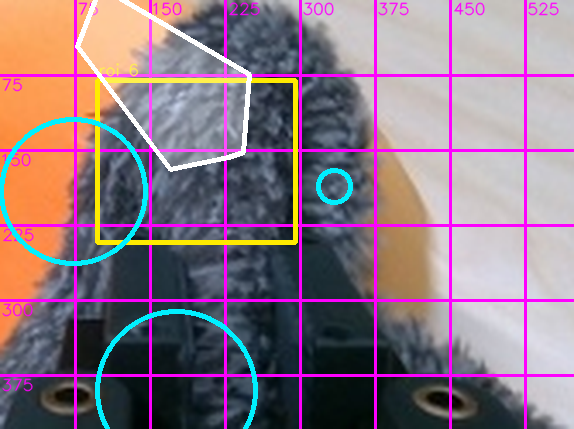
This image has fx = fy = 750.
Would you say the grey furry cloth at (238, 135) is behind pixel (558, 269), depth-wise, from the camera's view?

No.

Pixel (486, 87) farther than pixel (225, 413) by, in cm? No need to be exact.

20 cm.

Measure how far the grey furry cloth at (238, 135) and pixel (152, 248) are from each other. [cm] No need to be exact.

2 cm.

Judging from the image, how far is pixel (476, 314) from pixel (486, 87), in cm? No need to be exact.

10 cm.

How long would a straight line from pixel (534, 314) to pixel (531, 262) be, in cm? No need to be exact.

2 cm.

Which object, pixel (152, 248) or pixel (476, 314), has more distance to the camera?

Pixel (476, 314).

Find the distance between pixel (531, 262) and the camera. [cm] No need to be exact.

23 cm.

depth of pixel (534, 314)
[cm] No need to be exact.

22 cm.

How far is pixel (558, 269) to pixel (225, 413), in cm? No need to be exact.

17 cm.

